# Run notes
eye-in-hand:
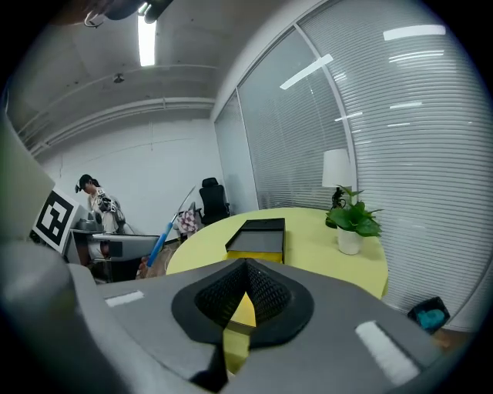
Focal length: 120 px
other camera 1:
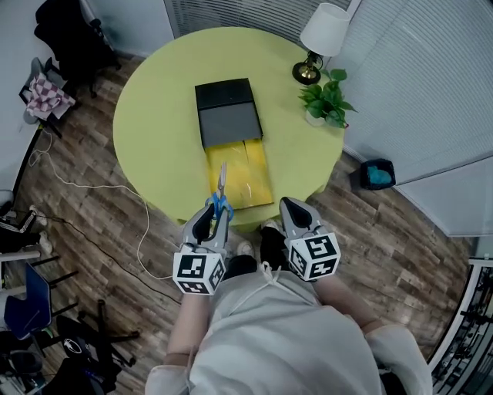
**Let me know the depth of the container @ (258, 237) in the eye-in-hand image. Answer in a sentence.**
Seen from the camera, the container @ (258, 237) in the eye-in-hand image lies at a depth of 1.4 feet.

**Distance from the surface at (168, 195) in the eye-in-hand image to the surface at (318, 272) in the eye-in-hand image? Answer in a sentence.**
The 3D distance between the surface at (318, 272) in the eye-in-hand image and the surface at (168, 195) in the eye-in-hand image comes to 8.3 feet.

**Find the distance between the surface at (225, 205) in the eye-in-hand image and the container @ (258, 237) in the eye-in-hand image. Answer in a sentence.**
The vector from the surface at (225, 205) in the eye-in-hand image to the container @ (258, 237) in the eye-in-hand image has a length of 6.5 feet.

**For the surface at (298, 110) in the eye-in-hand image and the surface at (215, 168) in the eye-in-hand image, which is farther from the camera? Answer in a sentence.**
Measured from the camera, the farther of the surface at (298, 110) in the eye-in-hand image and the surface at (215, 168) in the eye-in-hand image is the surface at (215, 168) in the eye-in-hand image.

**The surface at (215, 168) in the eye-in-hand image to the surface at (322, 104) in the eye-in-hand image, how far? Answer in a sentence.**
In the real scene, the surface at (215, 168) in the eye-in-hand image and the surface at (322, 104) in the eye-in-hand image are separated by 7.3 feet, point to point.

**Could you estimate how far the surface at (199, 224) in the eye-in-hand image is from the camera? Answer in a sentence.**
The surface at (199, 224) in the eye-in-hand image appears at a camera distance of 6.6 feet.

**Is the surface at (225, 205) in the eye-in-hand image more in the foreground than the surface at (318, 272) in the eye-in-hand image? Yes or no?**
No

